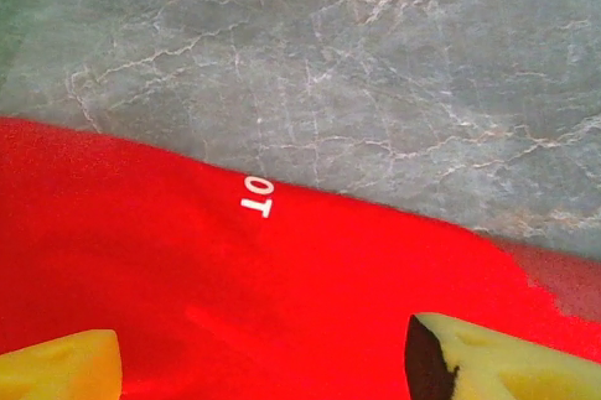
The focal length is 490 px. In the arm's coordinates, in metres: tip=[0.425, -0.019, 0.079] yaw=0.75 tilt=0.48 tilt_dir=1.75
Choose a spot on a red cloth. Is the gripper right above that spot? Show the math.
Red cloth: at (17, 233)
Where the gripper would land: (213, 265)
Error right in the image ≈ -0.055 m
Error up in the image ≈ 0.013 m
Image right, in the arm's axes = (cos(yaw), sin(yaw)) = (cos(0.75), sin(0.75)) = (0.732, 0.682)
Image up, in the arm's axes = (-sin(yaw), cos(yaw)) = (-0.682, 0.732)
Move = error right × image right + error up × image up = -0.055 × (0.732, 0.682) + 0.013 × (-0.682, 0.732) = (-0.049, -0.028) m
Goal = tip + move = (0.425, -0.019) + (-0.049, -0.028) = (0.376, -0.047) m
Length of the move = √((-0.049)² + (-0.028)²) = 0.056 m
Lined up (within 0.02 m)? 0.056 ≥ 0.02, so no
